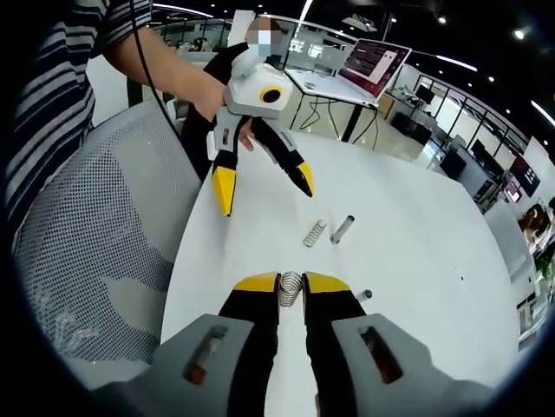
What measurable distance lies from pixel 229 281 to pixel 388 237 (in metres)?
0.317

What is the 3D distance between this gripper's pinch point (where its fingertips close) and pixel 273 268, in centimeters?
12.1

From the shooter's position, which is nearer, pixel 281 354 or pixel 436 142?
pixel 281 354

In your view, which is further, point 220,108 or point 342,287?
point 220,108

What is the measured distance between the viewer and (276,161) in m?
0.262

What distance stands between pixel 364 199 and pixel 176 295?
417 mm

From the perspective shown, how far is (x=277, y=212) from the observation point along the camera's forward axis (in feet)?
1.040

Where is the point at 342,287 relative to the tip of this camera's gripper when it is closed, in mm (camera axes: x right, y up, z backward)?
(26, 16, 38)

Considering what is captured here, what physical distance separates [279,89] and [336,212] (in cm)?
25.1

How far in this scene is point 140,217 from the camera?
0.184 metres

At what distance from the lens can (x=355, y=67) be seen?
0.588 metres

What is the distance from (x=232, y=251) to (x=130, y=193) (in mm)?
162

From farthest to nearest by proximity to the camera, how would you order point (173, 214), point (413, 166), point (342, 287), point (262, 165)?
point (413, 166) > point (262, 165) > point (173, 214) > point (342, 287)

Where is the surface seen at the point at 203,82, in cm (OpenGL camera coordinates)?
(-12.0, 17.4, -20.7)

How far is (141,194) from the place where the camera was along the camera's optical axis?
18.7 centimetres

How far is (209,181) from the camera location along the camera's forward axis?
1.082ft

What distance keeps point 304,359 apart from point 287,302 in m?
0.117

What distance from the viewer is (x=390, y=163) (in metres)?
0.605

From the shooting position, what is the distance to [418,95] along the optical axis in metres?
3.056

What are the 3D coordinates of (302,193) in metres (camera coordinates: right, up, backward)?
(0.034, 0.017, -0.370)

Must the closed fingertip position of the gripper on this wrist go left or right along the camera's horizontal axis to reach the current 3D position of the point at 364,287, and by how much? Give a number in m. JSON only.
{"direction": "right", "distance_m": 0.119}

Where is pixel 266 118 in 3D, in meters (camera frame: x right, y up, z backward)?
(-0.026, 0.116, -0.238)

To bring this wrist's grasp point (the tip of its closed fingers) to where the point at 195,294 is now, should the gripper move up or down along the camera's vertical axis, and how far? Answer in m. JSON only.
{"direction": "down", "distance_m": 0.051}

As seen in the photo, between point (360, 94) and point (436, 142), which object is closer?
point (360, 94)

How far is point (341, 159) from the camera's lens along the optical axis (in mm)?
520

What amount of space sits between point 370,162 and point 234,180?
1.709ft

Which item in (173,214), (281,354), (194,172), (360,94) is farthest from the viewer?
(360,94)
